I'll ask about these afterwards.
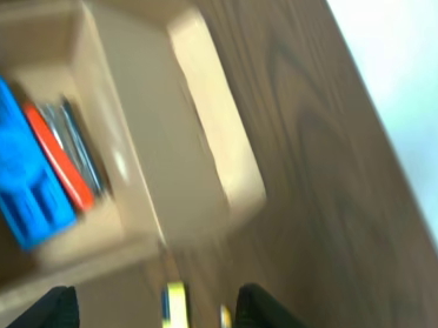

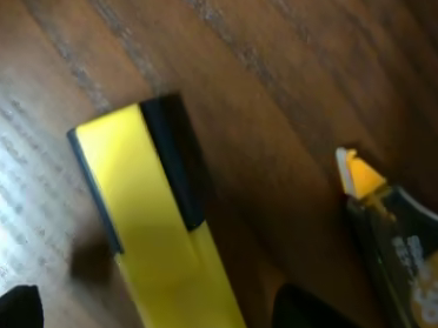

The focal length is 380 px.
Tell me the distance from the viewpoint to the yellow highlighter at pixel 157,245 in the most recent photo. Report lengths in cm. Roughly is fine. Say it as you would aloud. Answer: nine centimetres
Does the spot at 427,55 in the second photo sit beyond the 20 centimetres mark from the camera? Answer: no
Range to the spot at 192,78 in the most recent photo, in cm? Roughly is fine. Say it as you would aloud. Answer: ten centimetres
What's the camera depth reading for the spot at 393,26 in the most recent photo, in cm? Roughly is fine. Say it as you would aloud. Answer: ten centimetres
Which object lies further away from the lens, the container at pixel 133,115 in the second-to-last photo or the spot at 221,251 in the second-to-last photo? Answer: the spot at 221,251 in the second-to-last photo
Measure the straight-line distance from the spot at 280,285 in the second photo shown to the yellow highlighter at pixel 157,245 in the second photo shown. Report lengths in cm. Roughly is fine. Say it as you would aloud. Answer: four centimetres
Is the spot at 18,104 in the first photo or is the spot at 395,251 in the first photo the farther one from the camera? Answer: the spot at 395,251 in the first photo
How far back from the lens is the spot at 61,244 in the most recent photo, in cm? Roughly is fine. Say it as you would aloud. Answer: ten centimetres
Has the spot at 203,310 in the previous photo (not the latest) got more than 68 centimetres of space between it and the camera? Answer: no
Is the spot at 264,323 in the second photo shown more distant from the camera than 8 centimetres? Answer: yes
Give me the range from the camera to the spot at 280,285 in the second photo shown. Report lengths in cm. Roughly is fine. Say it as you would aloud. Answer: eleven centimetres
